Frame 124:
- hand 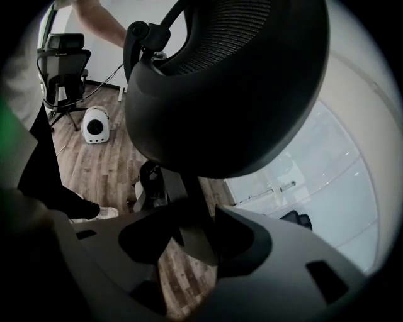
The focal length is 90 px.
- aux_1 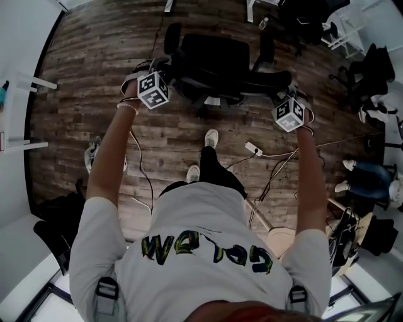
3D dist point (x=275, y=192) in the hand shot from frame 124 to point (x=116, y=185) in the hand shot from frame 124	2.01 meters.
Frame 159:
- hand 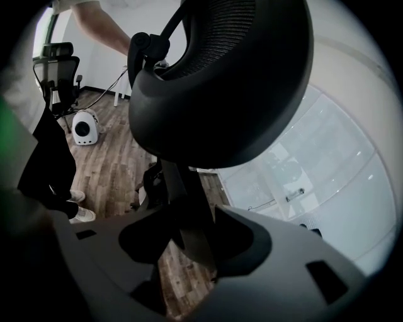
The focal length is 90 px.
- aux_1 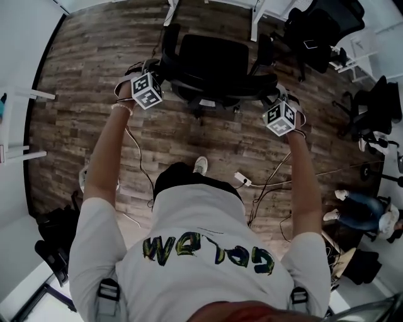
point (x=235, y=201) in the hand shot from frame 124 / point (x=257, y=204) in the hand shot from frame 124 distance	0.51 meters.
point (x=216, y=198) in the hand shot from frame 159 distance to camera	1.54 meters.
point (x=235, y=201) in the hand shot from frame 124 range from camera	1.78 meters.
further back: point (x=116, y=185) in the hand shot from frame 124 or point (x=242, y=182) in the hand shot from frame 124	Point (x=242, y=182) in the hand shot from frame 124.
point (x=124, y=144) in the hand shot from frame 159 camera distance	1.12 meters.
